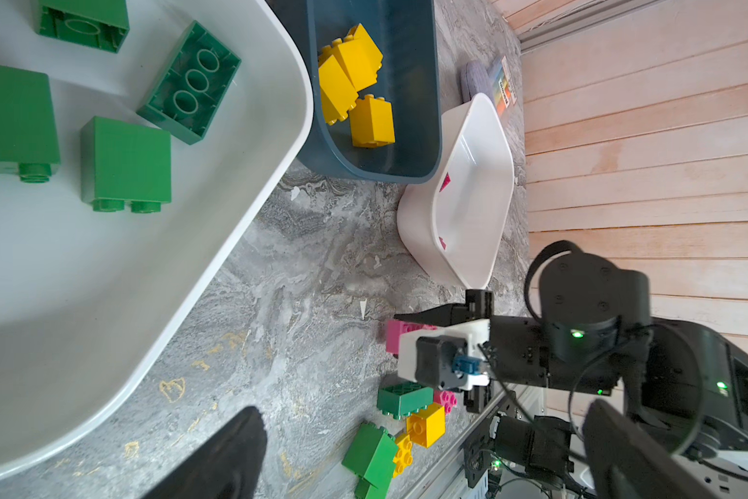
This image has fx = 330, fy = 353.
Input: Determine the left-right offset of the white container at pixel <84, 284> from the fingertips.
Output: Looks like 18.4 centimetres left.
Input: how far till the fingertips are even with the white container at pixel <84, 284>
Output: Looks like 8.9 centimetres.
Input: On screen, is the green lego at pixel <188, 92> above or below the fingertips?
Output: The green lego at pixel <188, 92> appears above the fingertips in the camera image.
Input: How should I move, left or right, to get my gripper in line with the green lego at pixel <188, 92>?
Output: From what I can see, left.
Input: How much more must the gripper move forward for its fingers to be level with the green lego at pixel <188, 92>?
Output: Estimated 16.0 centimetres.
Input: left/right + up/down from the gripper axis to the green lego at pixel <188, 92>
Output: Go 14.4 centimetres left and 7.0 centimetres up.
